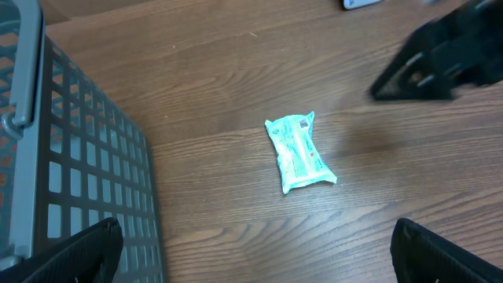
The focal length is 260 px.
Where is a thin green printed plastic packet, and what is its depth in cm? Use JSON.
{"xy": [304, 169], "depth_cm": 38.9}
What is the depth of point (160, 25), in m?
0.570
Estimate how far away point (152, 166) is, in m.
0.455
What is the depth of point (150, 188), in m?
0.396
